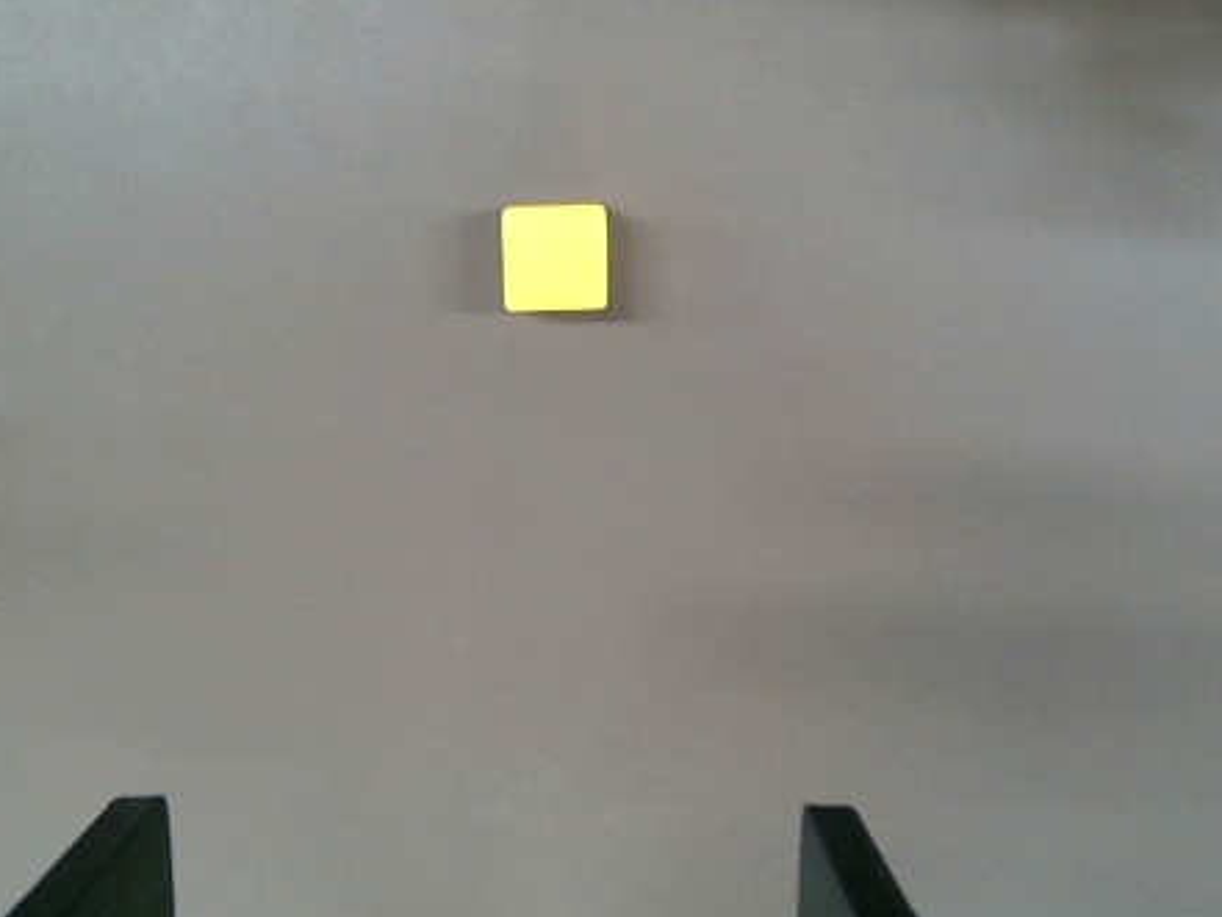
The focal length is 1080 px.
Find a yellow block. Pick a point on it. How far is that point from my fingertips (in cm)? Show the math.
Where the fingertips would meet: at (496, 832), depth ~ 16.4 cm
Yellow block: at (555, 245), depth ~ 51.4 cm
Forward = object depth - fingertip depth = 51.4 - 16.4 = 35.0 cm
Right of the fingertips ~ 0.5 cm
Down from the fingertips ~ -15.4 cm
Distance = sqrt(forward**2 + right**2 + down**2) = sqrt(35.0**2 + 0.5**2 + (-15.4)**2) = 38.2 cm
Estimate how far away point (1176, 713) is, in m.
0.613
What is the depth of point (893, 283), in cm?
56.0
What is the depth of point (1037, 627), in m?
0.604
